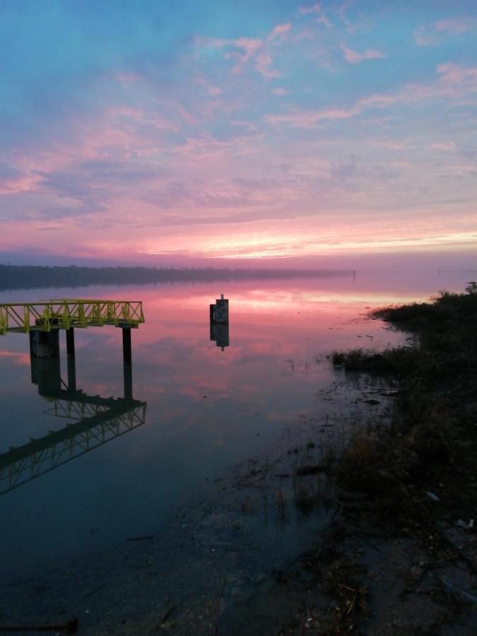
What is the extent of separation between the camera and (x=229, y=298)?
68.8 meters

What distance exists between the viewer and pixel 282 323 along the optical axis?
36.9 meters

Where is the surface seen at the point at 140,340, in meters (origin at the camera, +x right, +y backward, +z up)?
(-7.38, -29.66, -1.74)

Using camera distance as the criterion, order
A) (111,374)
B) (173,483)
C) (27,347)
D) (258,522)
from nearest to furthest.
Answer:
(258,522)
(173,483)
(111,374)
(27,347)

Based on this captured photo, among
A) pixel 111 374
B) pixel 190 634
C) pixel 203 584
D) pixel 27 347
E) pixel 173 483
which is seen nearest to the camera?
pixel 190 634

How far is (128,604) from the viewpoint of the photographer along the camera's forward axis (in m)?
5.79

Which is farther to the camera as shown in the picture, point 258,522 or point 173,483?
point 173,483

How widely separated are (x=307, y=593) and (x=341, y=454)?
5115mm

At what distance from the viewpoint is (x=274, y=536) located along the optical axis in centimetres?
728

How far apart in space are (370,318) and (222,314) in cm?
1604

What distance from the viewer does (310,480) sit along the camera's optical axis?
9.27m

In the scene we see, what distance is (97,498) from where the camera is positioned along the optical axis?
9.19 m

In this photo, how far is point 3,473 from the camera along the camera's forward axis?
10.6 metres

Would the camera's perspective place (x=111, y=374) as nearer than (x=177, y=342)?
Yes

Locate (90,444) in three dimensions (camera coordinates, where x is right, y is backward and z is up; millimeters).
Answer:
(-4671, -12391, -4012)

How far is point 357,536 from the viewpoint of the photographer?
6.83m

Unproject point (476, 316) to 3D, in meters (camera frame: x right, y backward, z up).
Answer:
(17.42, -28.66, 0.08)

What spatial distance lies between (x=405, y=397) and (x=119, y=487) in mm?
10158

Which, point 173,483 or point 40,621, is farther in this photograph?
point 173,483

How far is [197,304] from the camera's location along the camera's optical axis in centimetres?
5894

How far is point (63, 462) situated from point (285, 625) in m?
8.32

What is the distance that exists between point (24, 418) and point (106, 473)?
6.24 meters

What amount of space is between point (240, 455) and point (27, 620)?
6432 mm
